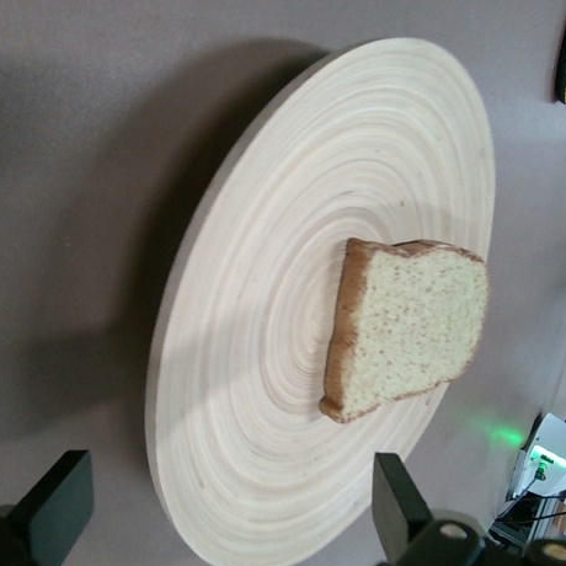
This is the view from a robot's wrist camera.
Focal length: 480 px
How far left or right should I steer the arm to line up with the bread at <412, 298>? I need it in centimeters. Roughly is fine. right 11cm
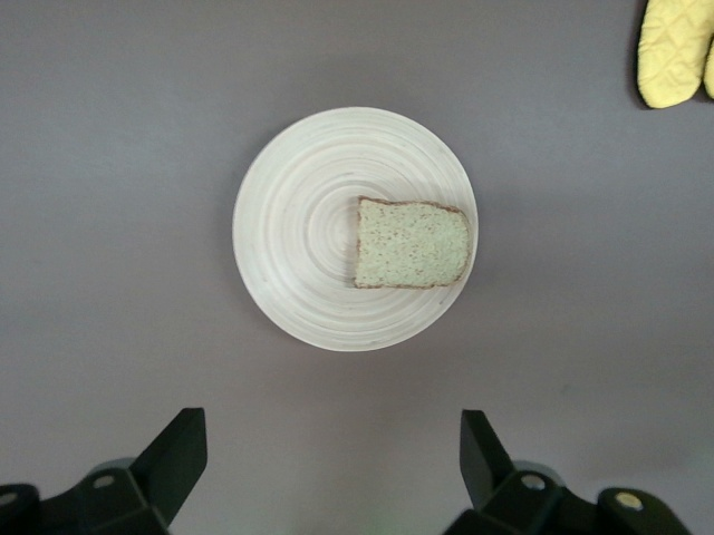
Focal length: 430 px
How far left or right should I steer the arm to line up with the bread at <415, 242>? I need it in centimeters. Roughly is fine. right 8cm
